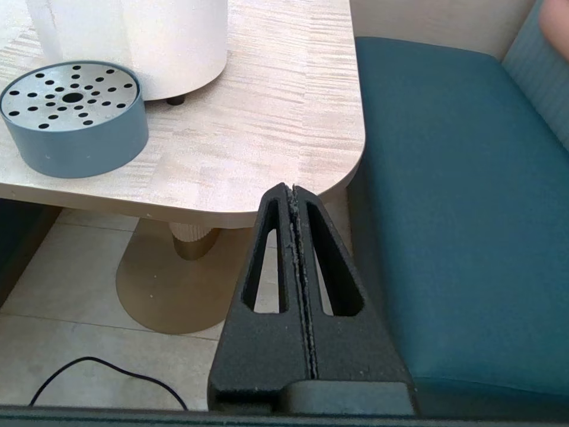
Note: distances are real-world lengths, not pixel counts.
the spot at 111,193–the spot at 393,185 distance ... 614 millimeters
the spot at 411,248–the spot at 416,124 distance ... 404 millimeters
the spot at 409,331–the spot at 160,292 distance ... 645 millimeters
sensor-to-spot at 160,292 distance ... 983 millimeters
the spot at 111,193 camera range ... 314 millimeters
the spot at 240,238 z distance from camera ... 1132 millimeters
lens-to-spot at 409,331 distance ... 597 millimeters
